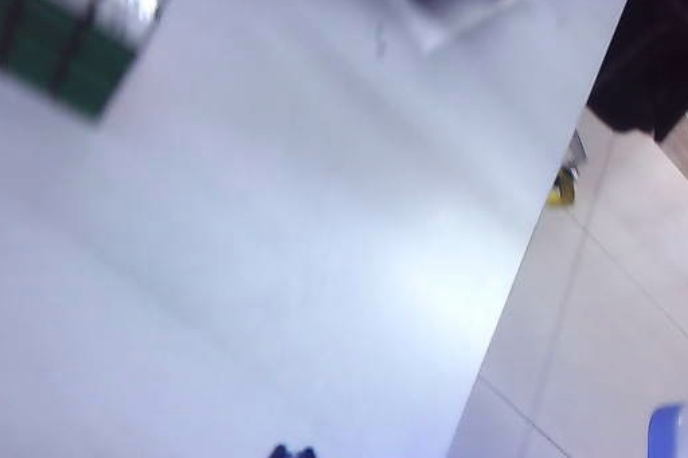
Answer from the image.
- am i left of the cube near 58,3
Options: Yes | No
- No
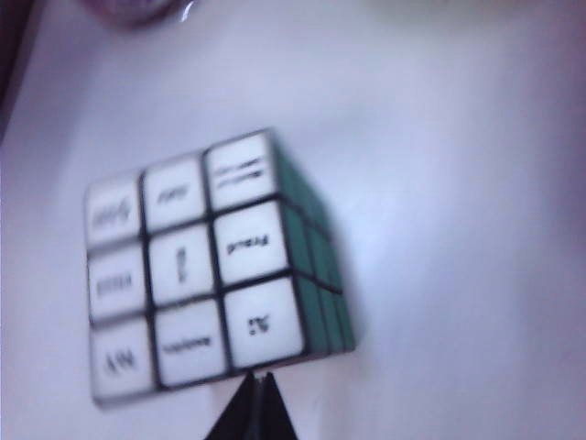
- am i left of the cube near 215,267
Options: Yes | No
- No
